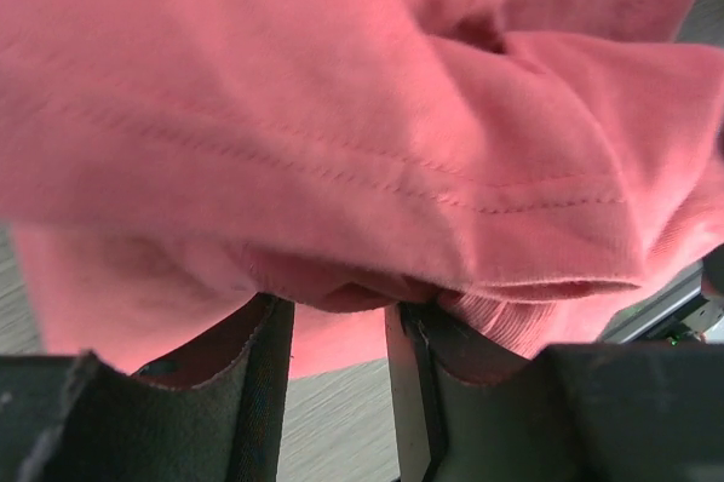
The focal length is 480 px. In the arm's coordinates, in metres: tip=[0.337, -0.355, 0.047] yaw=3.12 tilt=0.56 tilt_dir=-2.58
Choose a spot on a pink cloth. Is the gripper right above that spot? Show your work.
Pink cloth: pixel (343, 116)
Where the gripper would land: (314, 238)
Error right in the image ≈ -0.012 m, after correcting for the viewing angle (in raw pixels, the point is right of the landing spot)
Error up in the image ≈ 0.063 m
Image right, in the arm's axes = (cos(yaw), sin(yaw)) = (cos(3.12), sin(3.12)) = (-1.000, 0.022)
Image up, in the arm's axes = (-sin(yaw), cos(yaw)) = (-0.022, -1.000)
Move = error right × image right + error up × image up = -0.012 × (-1.000, 0.022) + 0.063 × (-0.022, -1.000) = (0.011, -0.063) m
Target = tip + move = (0.337, -0.355) + (0.011, -0.063) = (0.348, -0.418) m
Length of the move = √(0.011² + (-0.063)²) = 0.064 m
Lined up (within 0.02 m)? 0.064 ≥ 0.02, so no
